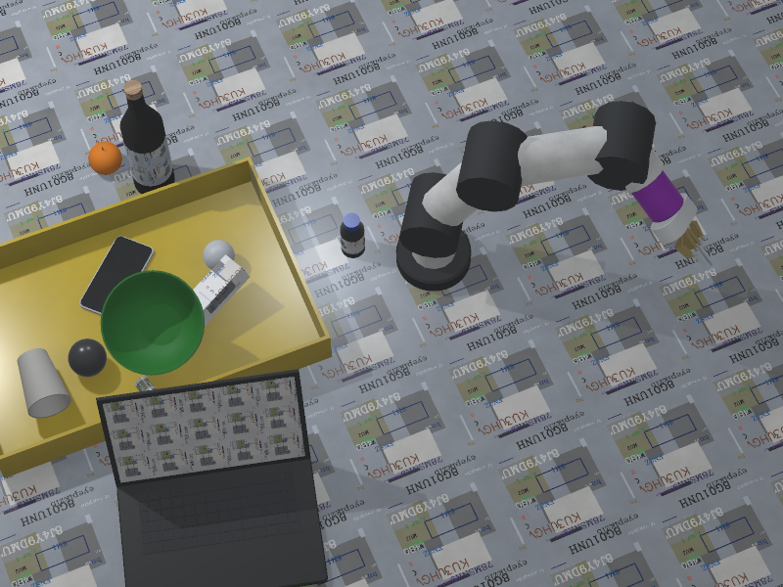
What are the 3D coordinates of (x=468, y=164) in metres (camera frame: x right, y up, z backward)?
(0.124, 0.208, -3.005)

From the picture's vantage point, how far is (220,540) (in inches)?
121.73

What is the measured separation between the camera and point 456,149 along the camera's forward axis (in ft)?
11.374

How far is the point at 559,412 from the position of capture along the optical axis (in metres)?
3.210

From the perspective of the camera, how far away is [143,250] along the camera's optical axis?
3358 mm

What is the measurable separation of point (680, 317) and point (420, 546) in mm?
632

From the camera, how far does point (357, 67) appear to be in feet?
11.668

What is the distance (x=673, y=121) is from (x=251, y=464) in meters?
1.040

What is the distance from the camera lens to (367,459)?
3.172m

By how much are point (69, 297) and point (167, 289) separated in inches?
8.72

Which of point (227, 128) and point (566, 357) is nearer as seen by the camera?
point (566, 357)

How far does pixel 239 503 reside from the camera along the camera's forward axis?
312.3cm

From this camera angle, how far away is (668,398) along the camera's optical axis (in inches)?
126.76

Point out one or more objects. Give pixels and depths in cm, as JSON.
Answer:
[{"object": "bowl", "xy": [152, 323], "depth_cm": 322.6}, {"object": "ball", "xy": [87, 357], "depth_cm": 319.7}]

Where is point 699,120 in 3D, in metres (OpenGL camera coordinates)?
(0.579, 0.325, -3.490)

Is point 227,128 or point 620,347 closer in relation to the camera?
point 620,347

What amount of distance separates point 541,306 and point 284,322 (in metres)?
0.459

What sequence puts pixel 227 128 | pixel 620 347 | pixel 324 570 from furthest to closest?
pixel 227 128, pixel 620 347, pixel 324 570
